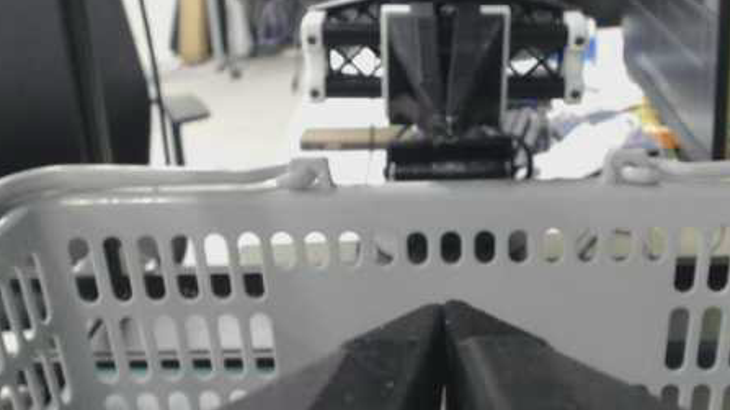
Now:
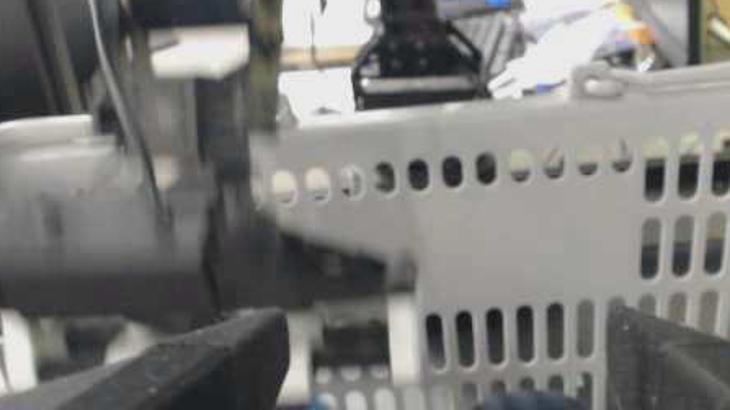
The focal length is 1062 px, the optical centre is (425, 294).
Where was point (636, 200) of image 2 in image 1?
[665, 288]
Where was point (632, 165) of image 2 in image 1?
[664, 254]
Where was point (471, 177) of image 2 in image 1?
[503, 253]
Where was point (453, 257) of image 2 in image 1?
hidden
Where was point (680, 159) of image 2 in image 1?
[711, 250]
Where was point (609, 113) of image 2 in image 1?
[645, 199]
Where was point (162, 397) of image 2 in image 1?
on the gripper
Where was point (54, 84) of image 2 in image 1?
[89, 141]
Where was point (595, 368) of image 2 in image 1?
out of view
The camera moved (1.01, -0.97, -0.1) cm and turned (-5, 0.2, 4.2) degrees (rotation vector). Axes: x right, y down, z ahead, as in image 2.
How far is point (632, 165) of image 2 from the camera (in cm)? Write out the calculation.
Same point in image 1: (664, 254)
Lens distortion: small
Without the rotation = (664, 254) rotated by (5, -0.2, -4.2) degrees = (655, 143)
Shift in x = 655 - 632 = 23 px
Pixels from centre = 655 - 425 = 230 px
Depth = (focal length * move right - pixels from centre * move ahead) / shift = (1062 * 1.01 - 230 * (-0.1)) / 23 = (1072.62 - (-23)) / 23 = 1095.62 / 23 = 47.6 cm
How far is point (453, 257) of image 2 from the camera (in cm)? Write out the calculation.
Same point in image 1: hidden, so can't triangulate
Estimated depth ≈ 49.3 cm
